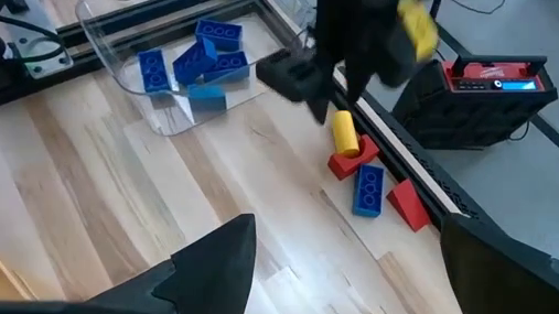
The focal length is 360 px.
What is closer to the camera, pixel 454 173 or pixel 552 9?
pixel 454 173

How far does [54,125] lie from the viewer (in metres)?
0.48

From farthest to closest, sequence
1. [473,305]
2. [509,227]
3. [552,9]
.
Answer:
1. [552,9]
2. [509,227]
3. [473,305]

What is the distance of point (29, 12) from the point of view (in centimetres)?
53.2

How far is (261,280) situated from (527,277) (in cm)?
36.8

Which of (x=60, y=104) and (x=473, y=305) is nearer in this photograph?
(x=473, y=305)

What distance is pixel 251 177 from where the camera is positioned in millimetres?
464

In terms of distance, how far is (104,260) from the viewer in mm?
406

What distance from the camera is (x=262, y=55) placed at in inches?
21.87

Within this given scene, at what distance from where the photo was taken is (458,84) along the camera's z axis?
1159 mm

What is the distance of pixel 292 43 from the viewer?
55.9 cm

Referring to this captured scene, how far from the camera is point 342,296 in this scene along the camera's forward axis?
1.315 feet

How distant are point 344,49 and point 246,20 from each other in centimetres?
31.3

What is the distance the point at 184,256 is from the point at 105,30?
1.812 feet

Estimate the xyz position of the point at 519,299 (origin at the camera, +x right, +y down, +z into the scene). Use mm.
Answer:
(47, 28, 64)

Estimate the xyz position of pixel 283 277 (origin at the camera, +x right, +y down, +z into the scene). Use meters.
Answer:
(0.006, 0.139, 0.408)

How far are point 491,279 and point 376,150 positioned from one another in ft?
1.31

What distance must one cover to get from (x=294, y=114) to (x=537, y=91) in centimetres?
111.3

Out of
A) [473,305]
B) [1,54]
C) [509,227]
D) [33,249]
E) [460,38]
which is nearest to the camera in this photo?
[473,305]

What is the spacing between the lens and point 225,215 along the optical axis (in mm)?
439

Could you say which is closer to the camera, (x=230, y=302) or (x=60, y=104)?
(x=230, y=302)

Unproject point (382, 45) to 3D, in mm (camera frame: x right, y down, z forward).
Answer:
(87, -94, 296)

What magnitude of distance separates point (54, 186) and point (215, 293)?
445mm
